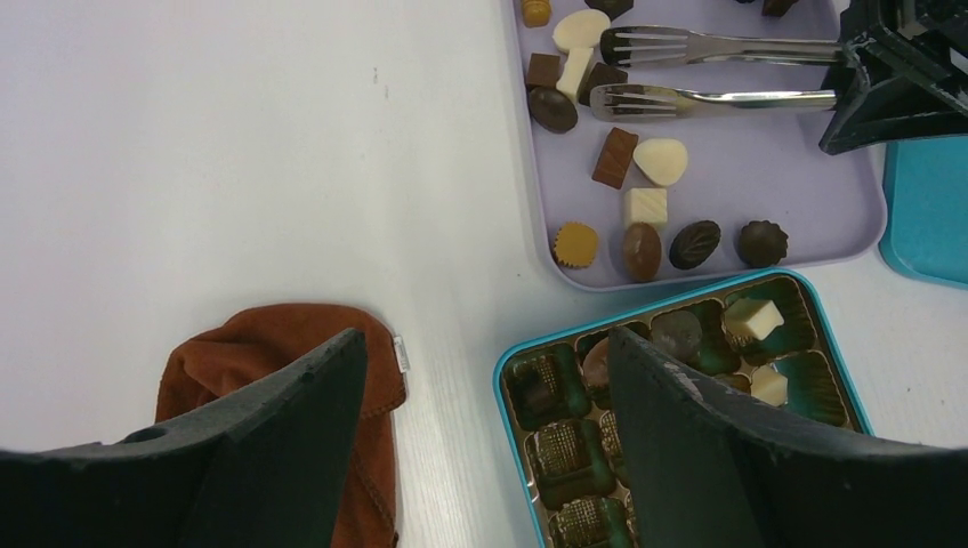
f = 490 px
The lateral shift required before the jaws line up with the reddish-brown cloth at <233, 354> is 15.7 cm left.
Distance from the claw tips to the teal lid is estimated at 35.0 cm.
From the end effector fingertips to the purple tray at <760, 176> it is 27.1 cm.
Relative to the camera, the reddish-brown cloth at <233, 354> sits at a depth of 30.2 cm.
